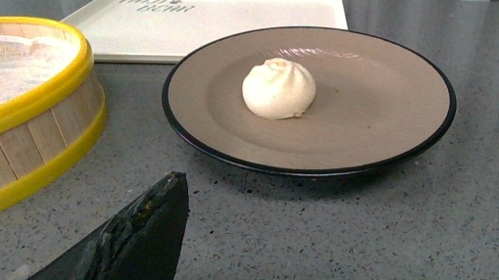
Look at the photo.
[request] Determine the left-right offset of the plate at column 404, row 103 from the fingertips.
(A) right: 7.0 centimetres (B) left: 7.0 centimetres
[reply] A
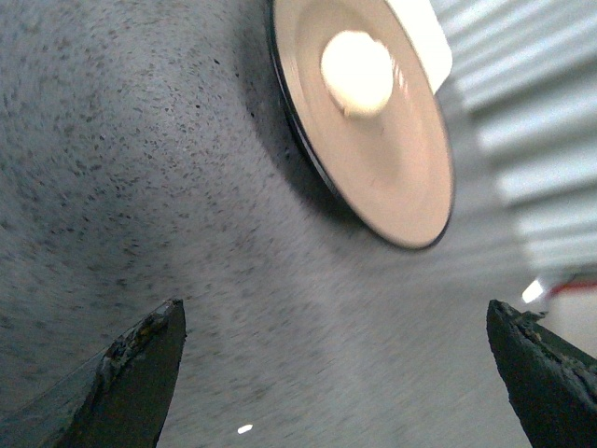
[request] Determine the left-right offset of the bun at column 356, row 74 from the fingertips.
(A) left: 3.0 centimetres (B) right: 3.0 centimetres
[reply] B
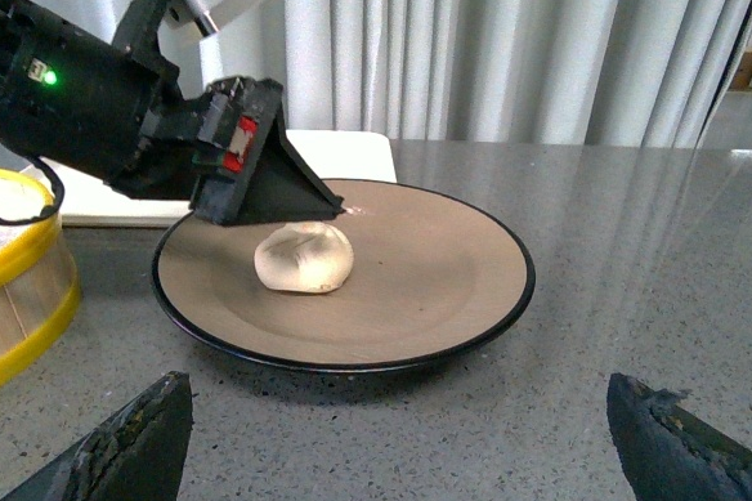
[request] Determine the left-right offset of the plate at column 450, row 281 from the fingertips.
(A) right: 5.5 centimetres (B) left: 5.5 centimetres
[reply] A
